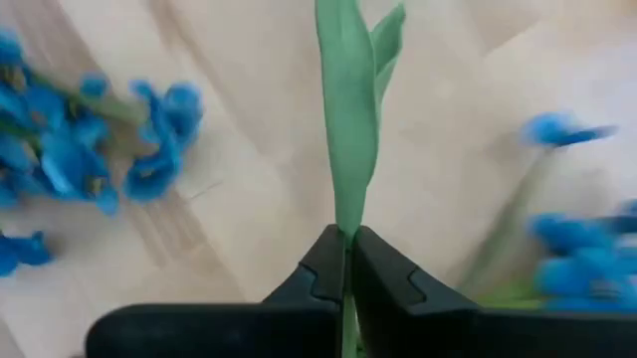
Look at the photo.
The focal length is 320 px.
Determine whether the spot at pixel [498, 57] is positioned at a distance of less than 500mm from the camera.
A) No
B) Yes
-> B
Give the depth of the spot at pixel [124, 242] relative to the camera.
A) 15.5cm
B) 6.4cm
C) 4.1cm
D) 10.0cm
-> A
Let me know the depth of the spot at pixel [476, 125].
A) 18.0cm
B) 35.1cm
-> A
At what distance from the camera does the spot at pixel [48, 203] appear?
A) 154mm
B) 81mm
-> A
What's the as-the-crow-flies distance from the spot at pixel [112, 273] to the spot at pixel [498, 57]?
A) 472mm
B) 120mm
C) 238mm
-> C
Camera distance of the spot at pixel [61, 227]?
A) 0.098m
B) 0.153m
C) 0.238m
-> B
